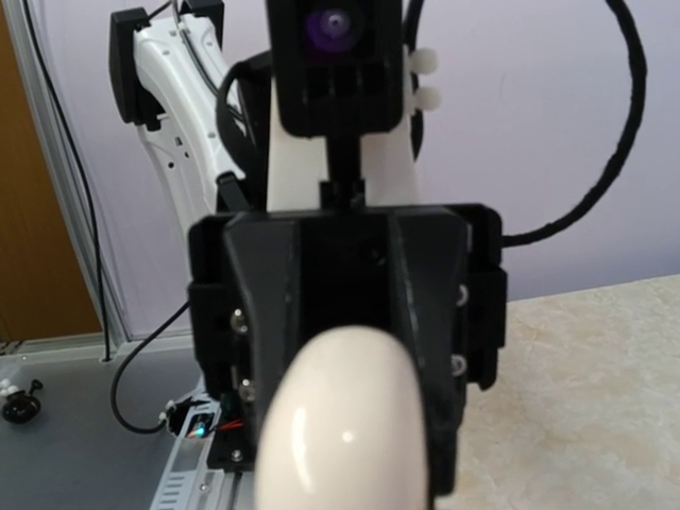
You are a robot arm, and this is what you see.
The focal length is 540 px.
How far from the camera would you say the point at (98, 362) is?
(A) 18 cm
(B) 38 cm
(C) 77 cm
C
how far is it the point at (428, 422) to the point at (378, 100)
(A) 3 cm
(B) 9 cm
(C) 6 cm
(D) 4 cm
B
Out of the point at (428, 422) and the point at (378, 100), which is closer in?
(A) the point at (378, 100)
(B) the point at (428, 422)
B
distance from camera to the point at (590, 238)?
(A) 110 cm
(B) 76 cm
B
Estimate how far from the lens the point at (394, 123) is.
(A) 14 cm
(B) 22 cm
A
